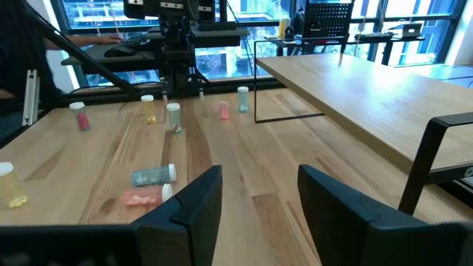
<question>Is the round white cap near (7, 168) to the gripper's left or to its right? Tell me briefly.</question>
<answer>Should be left.</answer>
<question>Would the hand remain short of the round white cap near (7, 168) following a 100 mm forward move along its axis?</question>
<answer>Yes.</answer>
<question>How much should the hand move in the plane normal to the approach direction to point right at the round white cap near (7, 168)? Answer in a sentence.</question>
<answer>You'd move 325 mm left and 101 mm down.</answer>
